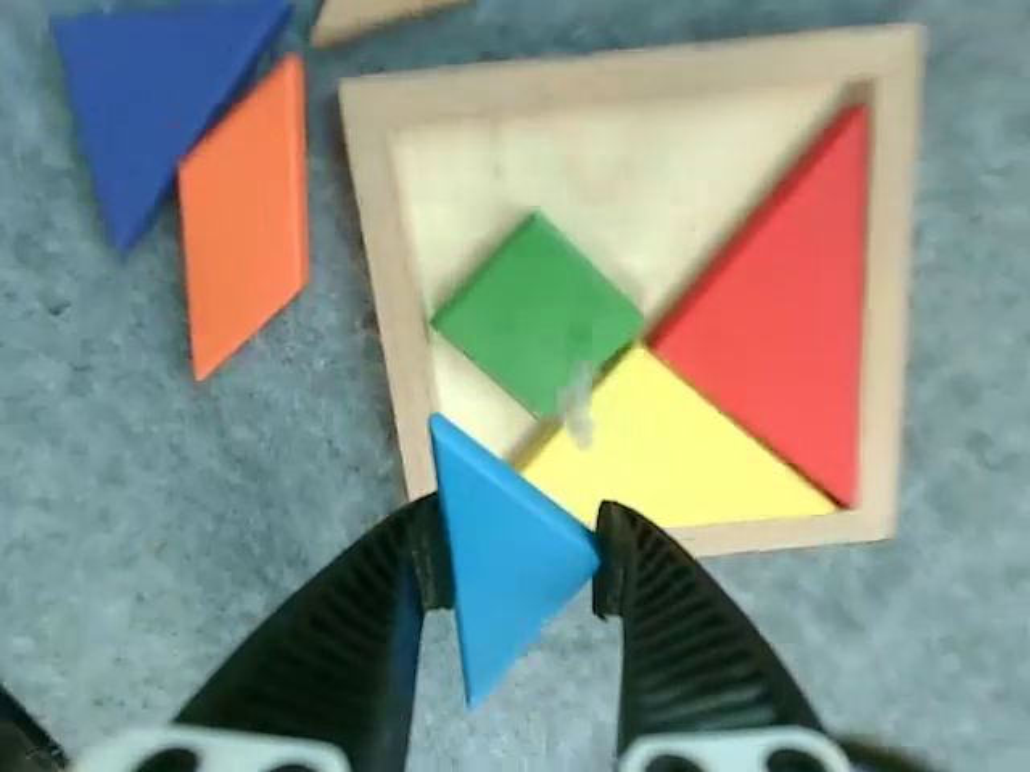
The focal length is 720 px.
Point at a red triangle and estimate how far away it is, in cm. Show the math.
Position in the image: (789, 330)
Endpoints: (681, 299), (861, 306)
Size in the image = √((861 - 681)² + (306 - 299)²) = 180 px
Physical size ≈ 4.1 cm
Distance = focal length · physical size / size in the image = 720 · 4.1 / 180 = 16.4 cm
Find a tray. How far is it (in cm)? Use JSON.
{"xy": [636, 73], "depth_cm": 15.1}
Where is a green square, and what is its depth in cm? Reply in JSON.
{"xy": [536, 314], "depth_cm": 16.5}
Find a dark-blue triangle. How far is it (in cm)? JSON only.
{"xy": [153, 97], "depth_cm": 15.0}
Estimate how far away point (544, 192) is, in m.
0.16
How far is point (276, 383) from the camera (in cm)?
18.0
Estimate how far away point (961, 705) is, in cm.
21.1
